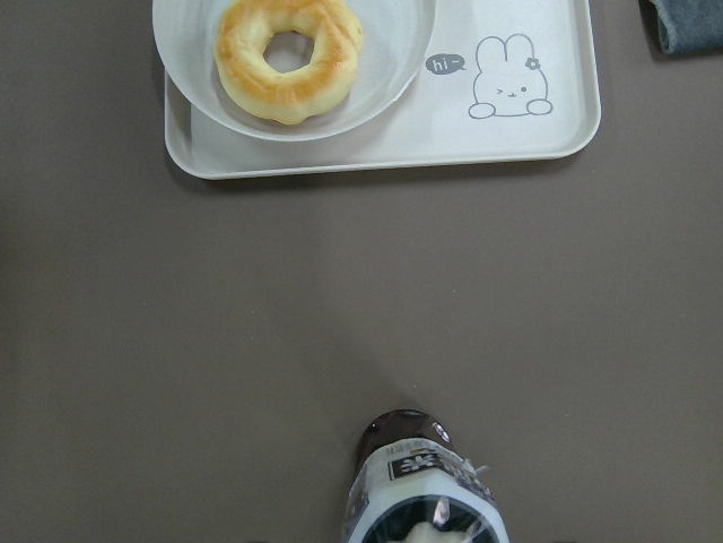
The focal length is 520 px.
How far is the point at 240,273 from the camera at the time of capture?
1.215ft

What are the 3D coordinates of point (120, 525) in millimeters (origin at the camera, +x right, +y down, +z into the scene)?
(-164, 172, 352)

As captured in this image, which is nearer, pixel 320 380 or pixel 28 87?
pixel 320 380

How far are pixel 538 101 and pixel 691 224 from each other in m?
0.138

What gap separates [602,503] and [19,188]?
465mm

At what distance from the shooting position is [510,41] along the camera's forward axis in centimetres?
38.4

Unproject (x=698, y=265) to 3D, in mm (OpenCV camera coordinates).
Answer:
(232, -3, 360)

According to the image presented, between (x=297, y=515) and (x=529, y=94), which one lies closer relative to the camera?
(x=297, y=515)

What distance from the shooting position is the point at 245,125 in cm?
37.1

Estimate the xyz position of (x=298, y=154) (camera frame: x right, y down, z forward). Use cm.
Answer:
(-4.6, -8.3, 37.7)

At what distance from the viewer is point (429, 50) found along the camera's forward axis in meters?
0.385

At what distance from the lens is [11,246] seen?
0.378 meters

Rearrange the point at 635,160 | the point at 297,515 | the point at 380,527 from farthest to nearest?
the point at 635,160 → the point at 297,515 → the point at 380,527

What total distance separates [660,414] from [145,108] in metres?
0.423

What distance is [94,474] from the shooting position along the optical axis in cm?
35.6

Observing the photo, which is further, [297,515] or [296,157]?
[296,157]

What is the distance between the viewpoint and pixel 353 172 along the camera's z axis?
0.377 m

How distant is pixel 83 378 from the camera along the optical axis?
36.5 centimetres

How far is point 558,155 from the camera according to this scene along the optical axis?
362mm

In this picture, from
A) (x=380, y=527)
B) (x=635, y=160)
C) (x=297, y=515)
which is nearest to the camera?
(x=380, y=527)

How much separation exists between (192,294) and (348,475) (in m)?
0.165

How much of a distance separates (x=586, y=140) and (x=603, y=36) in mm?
88

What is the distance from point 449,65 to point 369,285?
0.172 meters
